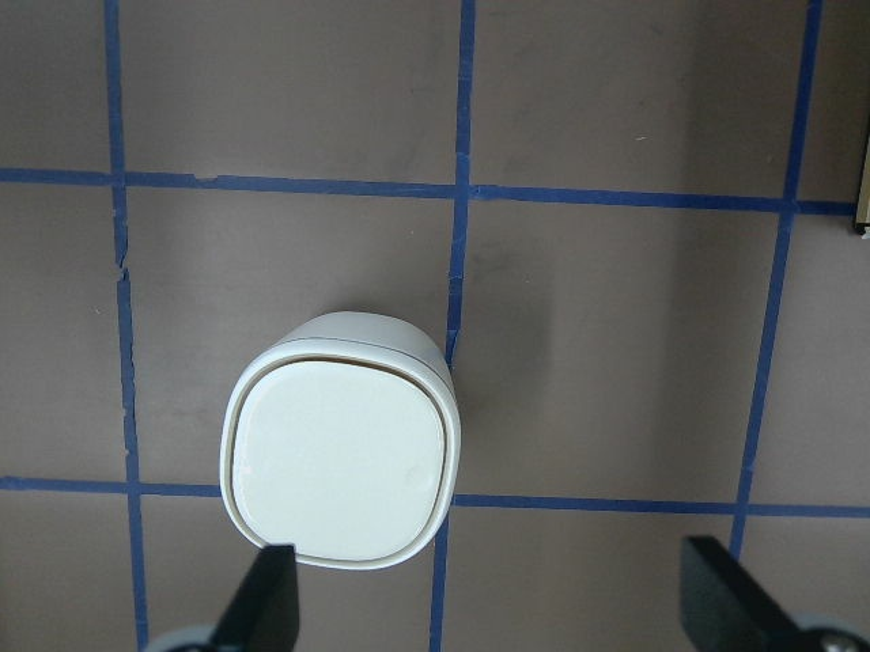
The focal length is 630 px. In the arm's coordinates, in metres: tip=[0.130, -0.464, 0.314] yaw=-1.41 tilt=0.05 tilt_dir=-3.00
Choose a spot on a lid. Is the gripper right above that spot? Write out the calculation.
Lid: at (336, 440)
Where the gripper would land: (455, 345)
Gap right in the picture ~ -0.068 m
Gap up in the picture ~ -0.027 m
Picture right, in the arm's axes = (cos(yaw), sin(yaw)) = (cos(-1.41), sin(-1.41)) = (0.160, -0.987)
Picture up, in the arm's axes = (-sin(yaw), cos(yaw)) = (0.987, 0.160)
Move = gap right * picture right + gap up * picture up = -0.068 * (0.160, -0.987) + (-0.027) * (0.987, 0.160) = (-0.038, 0.063) m
Goal = tip + move = (0.130, -0.464) + (-0.038, 0.063) = (0.092, -0.401) m
Distance to move = sqrt((-0.038)**2 + 0.063**2) = 0.074 m
Lined up (within 0.02 m)? 0.074 >= 0.02, so no
